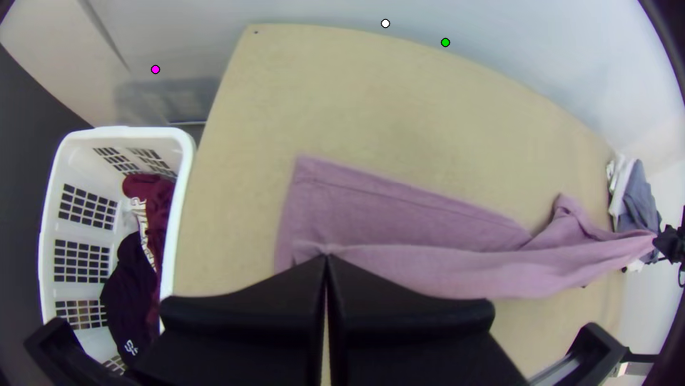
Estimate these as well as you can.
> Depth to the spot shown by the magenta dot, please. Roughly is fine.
19 inches.
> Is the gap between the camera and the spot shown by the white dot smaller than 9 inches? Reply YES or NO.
NO.
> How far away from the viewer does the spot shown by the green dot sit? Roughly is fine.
15 inches.
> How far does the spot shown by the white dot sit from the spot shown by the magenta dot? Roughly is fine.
23 inches.
